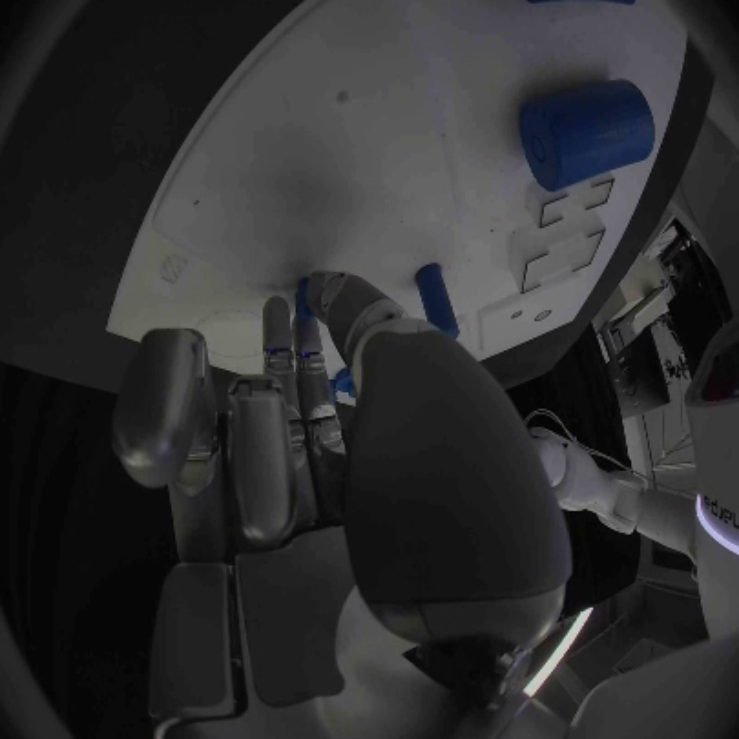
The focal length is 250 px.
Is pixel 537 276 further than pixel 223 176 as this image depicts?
Yes

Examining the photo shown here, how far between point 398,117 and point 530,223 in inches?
4.71

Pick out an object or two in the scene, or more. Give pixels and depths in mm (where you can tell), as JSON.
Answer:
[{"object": "board", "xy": [331, 128], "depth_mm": 67}, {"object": "small blue peg", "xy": [301, 292]}]

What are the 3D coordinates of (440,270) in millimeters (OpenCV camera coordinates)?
(42, -47, 139)

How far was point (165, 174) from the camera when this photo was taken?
2.80 inches

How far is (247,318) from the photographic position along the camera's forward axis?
157 millimetres

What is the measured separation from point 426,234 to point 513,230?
0.249 feet

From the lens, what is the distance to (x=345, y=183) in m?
0.09

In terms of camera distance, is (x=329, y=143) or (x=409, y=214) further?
(x=409, y=214)

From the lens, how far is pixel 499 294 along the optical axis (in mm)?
206

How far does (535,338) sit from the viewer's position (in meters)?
0.35

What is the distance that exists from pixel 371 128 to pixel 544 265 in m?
0.14

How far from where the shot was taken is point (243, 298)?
141mm

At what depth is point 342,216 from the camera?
98 mm

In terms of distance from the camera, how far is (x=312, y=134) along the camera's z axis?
0.07m

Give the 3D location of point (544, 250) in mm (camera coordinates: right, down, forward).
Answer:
(116, -63, 132)

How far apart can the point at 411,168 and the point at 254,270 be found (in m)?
0.08
